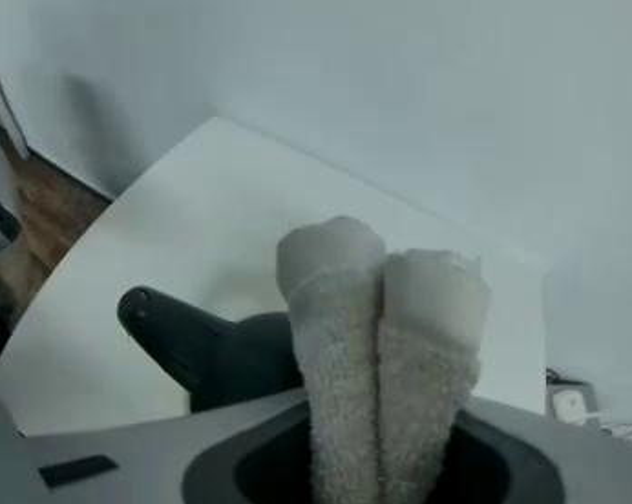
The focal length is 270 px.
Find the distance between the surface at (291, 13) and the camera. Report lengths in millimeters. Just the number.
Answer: 333
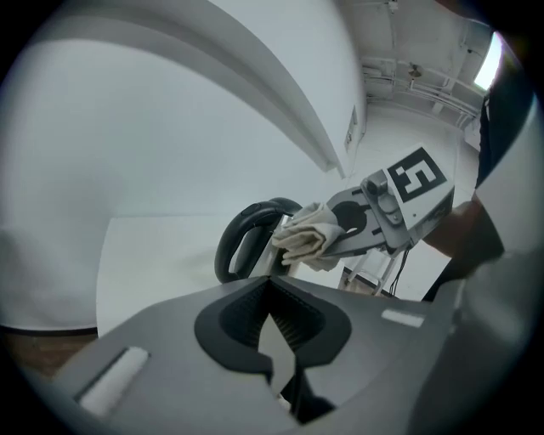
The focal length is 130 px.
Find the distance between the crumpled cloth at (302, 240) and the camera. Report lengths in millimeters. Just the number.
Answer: 153
